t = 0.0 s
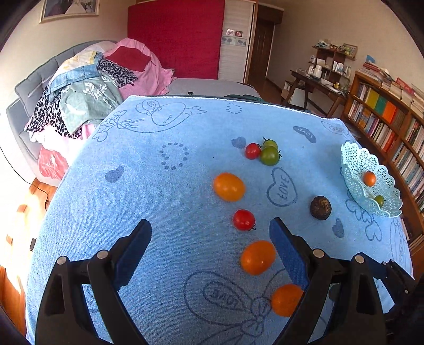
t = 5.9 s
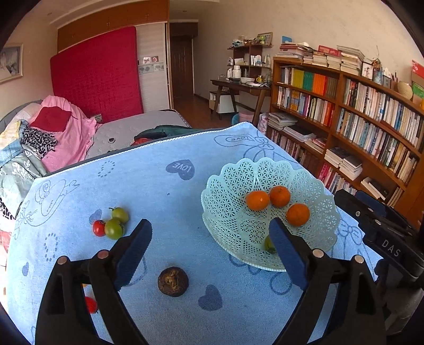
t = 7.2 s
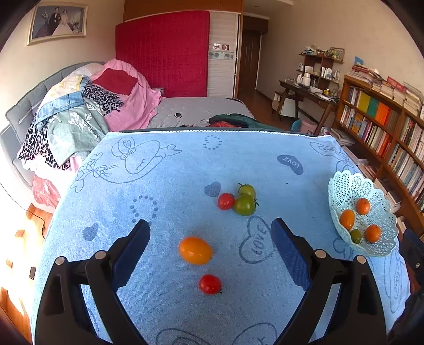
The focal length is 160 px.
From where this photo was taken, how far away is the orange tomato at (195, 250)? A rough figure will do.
18 cm
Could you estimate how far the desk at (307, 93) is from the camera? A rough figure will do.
151 cm
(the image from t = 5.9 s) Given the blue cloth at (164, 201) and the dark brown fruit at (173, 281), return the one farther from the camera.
the blue cloth
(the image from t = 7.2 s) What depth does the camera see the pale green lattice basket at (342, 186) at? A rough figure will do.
28 cm
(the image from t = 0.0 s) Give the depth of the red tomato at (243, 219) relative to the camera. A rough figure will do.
18 cm
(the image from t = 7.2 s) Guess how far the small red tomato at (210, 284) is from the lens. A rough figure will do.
16 cm
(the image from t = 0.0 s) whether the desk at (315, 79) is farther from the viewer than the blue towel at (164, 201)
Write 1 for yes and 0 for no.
1
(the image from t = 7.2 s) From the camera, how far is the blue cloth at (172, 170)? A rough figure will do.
32 cm
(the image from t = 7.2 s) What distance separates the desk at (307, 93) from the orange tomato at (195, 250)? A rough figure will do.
207 cm
